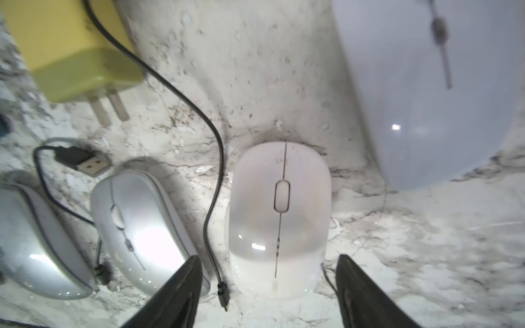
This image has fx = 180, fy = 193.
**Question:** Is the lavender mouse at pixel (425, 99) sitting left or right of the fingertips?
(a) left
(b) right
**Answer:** b

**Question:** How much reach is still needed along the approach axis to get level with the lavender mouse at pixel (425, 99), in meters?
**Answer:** 0.016 meters

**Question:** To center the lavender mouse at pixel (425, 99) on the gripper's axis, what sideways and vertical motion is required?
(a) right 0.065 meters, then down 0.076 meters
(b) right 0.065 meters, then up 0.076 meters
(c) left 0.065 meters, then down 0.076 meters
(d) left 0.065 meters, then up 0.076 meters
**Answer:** b

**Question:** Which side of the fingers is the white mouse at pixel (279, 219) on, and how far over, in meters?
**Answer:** right 0.008 meters

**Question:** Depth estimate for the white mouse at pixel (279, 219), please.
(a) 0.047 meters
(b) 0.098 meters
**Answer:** b

